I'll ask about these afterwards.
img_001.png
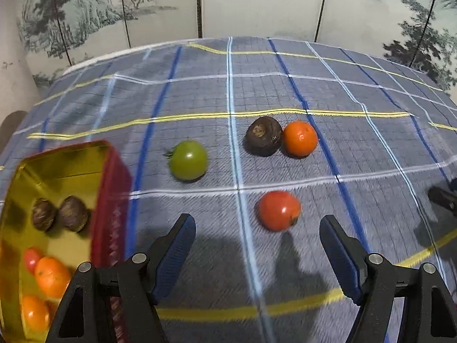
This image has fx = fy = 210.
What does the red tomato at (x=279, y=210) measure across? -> About 3.5 cm across.
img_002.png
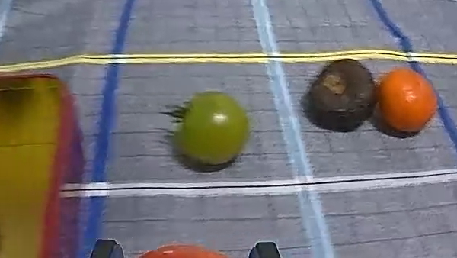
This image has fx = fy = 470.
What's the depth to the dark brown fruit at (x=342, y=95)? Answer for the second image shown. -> Depth: 24.6 cm.
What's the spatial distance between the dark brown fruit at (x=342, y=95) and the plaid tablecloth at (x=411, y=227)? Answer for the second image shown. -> About 8.1 cm apart.
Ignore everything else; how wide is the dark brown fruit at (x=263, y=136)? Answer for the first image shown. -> 3.7 cm wide.
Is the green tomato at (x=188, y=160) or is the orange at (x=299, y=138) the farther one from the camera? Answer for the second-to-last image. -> The orange is deeper.
